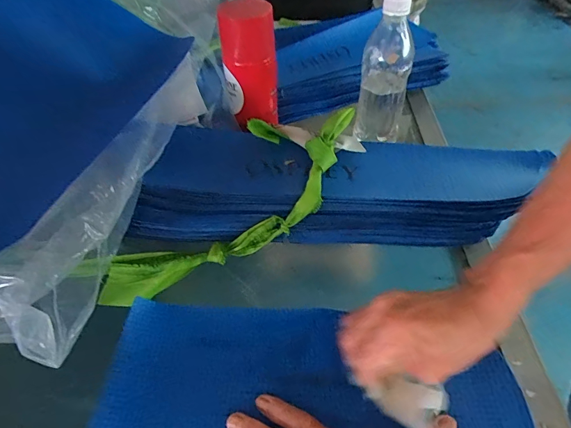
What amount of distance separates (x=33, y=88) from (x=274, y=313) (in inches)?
21.08

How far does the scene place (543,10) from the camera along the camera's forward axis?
2.018 meters

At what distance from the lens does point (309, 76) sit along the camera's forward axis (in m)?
0.631

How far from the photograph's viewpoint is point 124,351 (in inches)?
14.21

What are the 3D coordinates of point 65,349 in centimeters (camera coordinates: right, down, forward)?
(-16.4, 10.1, 29.1)

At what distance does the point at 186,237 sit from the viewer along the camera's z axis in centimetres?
45.5

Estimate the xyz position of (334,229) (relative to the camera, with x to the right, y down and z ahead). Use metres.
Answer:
(0.055, 0.017, 0.432)

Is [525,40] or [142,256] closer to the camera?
[142,256]

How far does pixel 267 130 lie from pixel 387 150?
13.8 cm

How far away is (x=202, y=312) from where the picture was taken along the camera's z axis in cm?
39.2

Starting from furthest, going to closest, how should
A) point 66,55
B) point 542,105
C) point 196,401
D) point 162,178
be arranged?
point 542,105 → point 66,55 → point 162,178 → point 196,401

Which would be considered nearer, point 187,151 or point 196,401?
point 196,401

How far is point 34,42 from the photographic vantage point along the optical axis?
56.2cm

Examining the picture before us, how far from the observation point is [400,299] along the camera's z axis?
0.308 m

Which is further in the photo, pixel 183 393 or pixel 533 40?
pixel 533 40

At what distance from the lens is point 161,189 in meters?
0.403

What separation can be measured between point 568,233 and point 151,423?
36.2 centimetres

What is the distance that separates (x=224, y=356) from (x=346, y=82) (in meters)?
0.456

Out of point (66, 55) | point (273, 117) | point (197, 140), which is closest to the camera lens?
point (197, 140)

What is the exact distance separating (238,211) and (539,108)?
186.2 cm

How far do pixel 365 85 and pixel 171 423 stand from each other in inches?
16.80

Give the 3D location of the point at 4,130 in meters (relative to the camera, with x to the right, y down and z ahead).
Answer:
(-0.484, -0.145, 0.675)

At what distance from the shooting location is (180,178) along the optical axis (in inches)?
16.00
